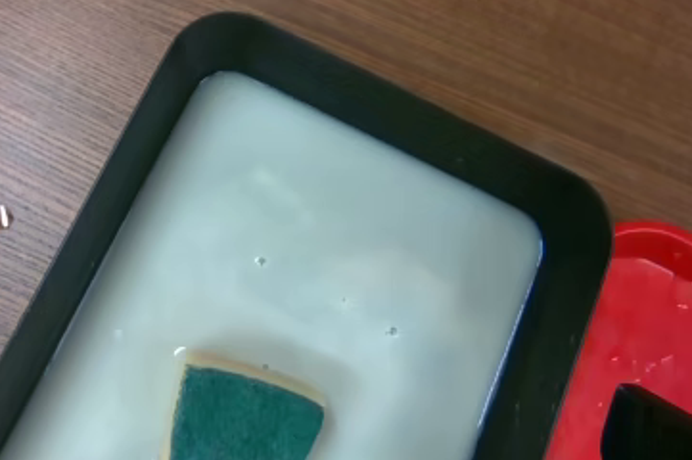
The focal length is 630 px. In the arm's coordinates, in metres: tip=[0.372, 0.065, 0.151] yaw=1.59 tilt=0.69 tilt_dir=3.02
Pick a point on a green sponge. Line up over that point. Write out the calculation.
Green sponge: at (248, 418)
Where the gripper would land: (244, 372)
Offset right in the image ≈ 0.003 m
Offset up in the image ≈ -0.017 m
Image right, in the arm's axes = (cos(yaw), sin(yaw)) = (cos(1.59), sin(1.59)) = (-0.019, 1.000)
Image up, in the arm's axes = (-sin(yaw), cos(yaw)) = (-1.000, -0.019)
Move = offset right × image right + offset up × image up = 0.003 × (-0.019, 1.000) + (-0.017) × (-1.000, -0.019) = (0.017, 0.003) m
Goal = tip + move = (0.372, 0.065) + (0.017, 0.003) = (0.389, 0.068) m
Length of the move = √(0.017² + 0.003²) = 0.017 m
Lined up already (within 0.02 m)? 0.017 < 0.02, so yes
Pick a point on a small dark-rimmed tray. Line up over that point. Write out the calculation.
Small dark-rimmed tray: at (230, 43)
Where the gripper would land: (244, 372)
Offset right in the image ≈ -0.010 m
Offset up in the image ≈ 0.131 m
Image right, in the arm's axes = (cos(yaw), sin(yaw)) = (cos(1.59), sin(1.59)) = (-0.019, 1.000)
Image up, in the arm's axes = (-sin(yaw), cos(yaw)) = (-1.000, -0.019)
Move = offset right × image right + offset up × image up = -0.010 × (-0.019, 1.000) + 0.131 × (-1.000, -0.019) = (-0.131, -0.012) m
Goal = tip + move = (0.372, 0.065) + (-0.131, -0.012) = (0.241, 0.053) m
Length of the move = √((-0.131)² + (-0.012)²) = 0.132 m
Lined up already (within 0.02 m)? 0.132 ≥ 0.02, so no
